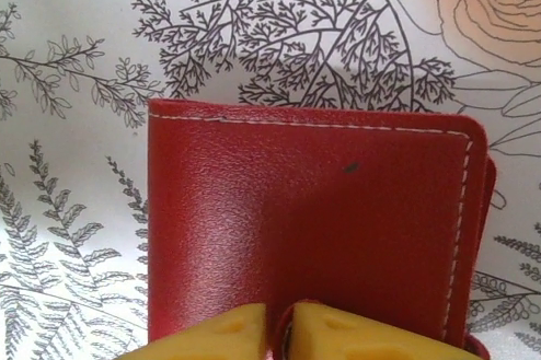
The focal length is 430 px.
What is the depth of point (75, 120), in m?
0.124
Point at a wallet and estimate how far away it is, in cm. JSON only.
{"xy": [350, 209], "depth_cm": 8.4}
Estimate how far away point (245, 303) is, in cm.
9.4
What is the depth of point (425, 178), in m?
0.079
